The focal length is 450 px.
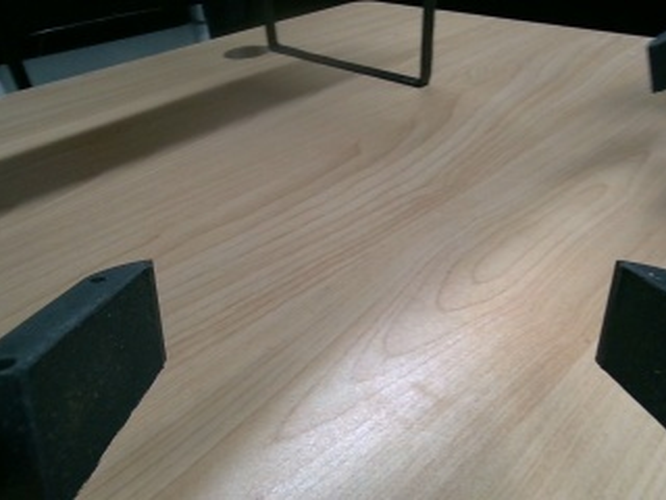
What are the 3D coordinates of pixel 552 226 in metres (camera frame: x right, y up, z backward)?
(0.074, 0.008, -0.152)

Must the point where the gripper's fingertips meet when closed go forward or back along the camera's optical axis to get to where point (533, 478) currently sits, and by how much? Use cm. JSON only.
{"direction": "back", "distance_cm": 2.4}

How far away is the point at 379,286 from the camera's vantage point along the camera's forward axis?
13.5 centimetres

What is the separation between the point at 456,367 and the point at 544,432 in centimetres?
2.3

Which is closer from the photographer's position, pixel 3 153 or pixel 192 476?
pixel 192 476

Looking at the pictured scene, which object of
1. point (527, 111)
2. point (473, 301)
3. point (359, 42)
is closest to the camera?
point (473, 301)

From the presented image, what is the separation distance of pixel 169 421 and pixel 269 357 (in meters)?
0.028

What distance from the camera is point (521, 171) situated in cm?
17.9

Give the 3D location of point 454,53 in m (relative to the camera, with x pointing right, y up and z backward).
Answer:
(0.082, 0.132, -0.302)

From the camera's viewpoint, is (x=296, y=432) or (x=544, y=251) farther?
(x=544, y=251)

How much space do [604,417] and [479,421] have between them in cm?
2.7

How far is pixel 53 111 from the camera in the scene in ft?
0.874

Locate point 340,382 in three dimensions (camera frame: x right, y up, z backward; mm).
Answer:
(2, -32, -110)

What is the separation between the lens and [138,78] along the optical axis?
305 millimetres

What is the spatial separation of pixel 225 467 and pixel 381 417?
3.5 centimetres

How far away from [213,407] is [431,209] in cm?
10.0

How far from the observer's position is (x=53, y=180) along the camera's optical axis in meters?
0.200

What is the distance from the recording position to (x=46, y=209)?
181 mm

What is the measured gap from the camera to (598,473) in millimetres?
90

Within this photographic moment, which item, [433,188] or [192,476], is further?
[433,188]

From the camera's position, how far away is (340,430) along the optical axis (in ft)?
0.329

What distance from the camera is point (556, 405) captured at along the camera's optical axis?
102mm

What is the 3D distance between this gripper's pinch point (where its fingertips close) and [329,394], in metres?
0.029

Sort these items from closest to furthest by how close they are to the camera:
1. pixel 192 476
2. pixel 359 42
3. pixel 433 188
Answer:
1. pixel 192 476
2. pixel 433 188
3. pixel 359 42

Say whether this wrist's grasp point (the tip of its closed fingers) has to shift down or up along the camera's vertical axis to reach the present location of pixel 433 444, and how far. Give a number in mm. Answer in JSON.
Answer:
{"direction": "down", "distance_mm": 34}

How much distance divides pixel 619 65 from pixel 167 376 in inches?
11.50

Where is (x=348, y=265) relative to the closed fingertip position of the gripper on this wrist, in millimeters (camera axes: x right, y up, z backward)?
(-5, 3, -29)
